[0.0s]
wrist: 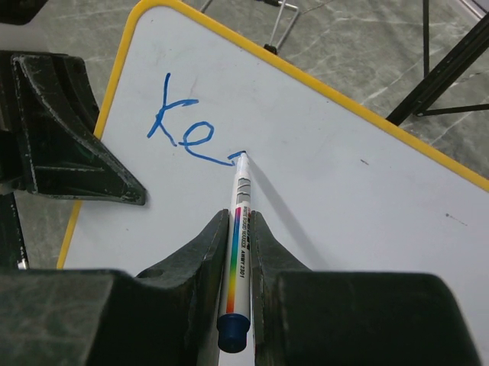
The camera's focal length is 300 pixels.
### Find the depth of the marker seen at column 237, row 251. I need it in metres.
0.114

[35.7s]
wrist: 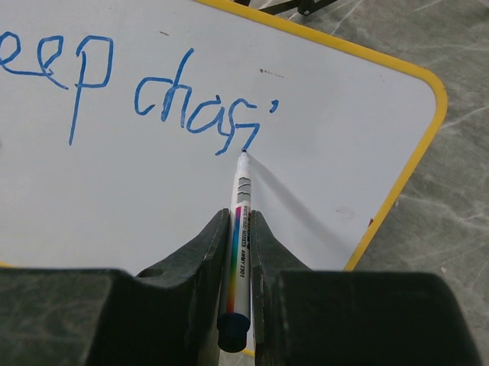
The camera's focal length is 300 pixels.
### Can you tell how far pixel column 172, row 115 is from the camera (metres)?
0.203

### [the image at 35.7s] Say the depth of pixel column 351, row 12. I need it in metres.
0.383

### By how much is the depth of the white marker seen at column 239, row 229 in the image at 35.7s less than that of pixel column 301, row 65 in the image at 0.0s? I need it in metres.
0.318

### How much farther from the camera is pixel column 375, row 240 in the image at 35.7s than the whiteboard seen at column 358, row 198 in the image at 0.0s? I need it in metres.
0.114

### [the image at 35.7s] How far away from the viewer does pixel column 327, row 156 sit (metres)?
0.198

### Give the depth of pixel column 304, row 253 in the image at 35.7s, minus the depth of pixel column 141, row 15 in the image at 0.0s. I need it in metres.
0.052

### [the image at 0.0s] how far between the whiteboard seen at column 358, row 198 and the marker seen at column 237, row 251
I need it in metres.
0.111

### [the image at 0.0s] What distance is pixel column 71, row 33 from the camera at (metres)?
0.507

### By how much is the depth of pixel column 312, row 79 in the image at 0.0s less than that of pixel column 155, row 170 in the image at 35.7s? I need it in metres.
0.046

